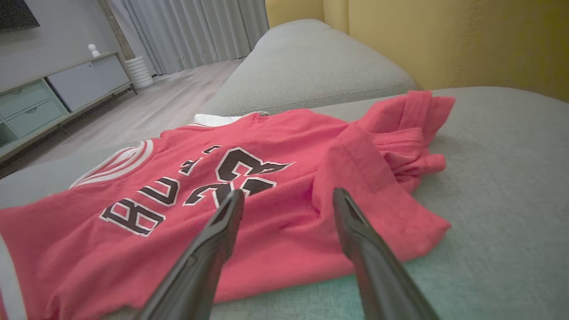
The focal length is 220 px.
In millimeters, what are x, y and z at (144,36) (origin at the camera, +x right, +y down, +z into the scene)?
(-2058, -2077, 3112)

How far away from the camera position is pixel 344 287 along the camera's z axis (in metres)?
0.128

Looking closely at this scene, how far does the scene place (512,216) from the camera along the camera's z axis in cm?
14.2

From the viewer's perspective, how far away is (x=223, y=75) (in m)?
2.478

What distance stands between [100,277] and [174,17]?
3.944 metres

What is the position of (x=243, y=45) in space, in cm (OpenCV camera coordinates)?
(-59.5, -192.9, 314.6)

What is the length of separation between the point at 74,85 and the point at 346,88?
2.487 meters

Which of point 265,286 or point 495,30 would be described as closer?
point 265,286

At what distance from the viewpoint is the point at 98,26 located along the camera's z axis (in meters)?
2.508

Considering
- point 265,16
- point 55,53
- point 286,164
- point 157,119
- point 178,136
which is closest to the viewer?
point 286,164

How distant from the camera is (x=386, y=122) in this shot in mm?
196

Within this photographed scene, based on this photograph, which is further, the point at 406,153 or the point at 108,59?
the point at 108,59

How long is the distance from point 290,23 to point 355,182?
2276mm

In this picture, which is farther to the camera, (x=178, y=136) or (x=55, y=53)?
(x=55, y=53)

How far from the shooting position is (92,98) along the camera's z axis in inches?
79.20

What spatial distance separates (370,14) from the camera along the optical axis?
84.7 cm

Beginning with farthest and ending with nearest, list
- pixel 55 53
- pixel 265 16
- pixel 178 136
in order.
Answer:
pixel 265 16 → pixel 55 53 → pixel 178 136

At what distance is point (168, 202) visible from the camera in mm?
198

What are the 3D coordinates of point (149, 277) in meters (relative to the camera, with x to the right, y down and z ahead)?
(-0.090, 0.066, 0.143)

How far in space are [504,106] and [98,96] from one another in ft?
9.398

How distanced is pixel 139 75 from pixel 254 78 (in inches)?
115.73

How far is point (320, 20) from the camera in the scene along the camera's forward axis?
7.222ft

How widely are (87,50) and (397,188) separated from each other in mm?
3505
